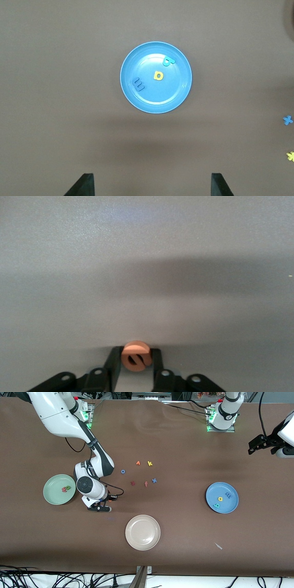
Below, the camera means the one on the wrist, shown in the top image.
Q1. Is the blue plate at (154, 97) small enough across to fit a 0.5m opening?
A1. Yes.

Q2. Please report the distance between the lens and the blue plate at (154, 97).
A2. It's roughly 56.9cm from the lens.

